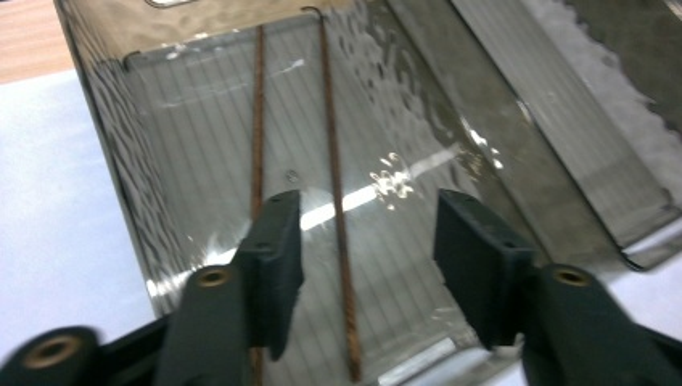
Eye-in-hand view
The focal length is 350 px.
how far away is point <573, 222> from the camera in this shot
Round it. 0.17 metres
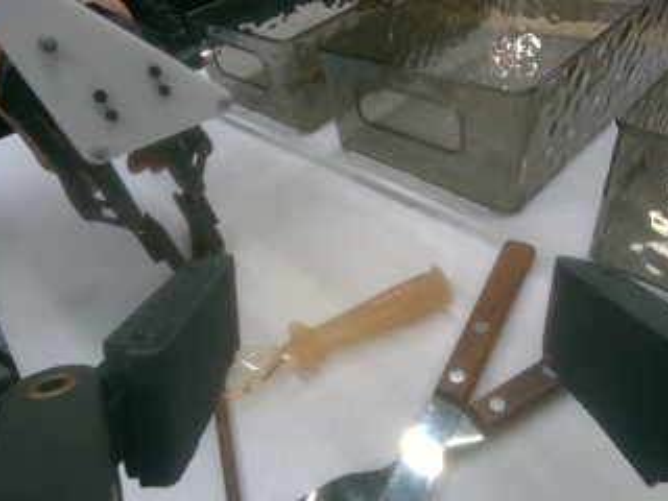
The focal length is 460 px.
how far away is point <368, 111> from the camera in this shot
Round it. 0.30 metres
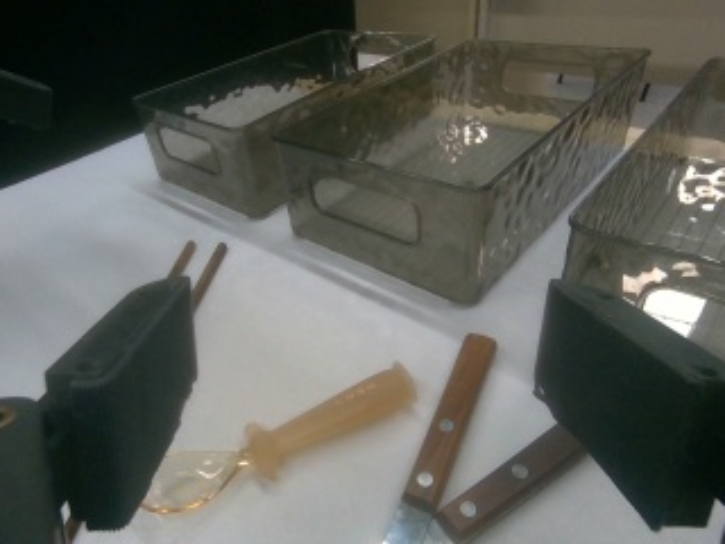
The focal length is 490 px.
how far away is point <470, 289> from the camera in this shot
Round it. 0.28 metres
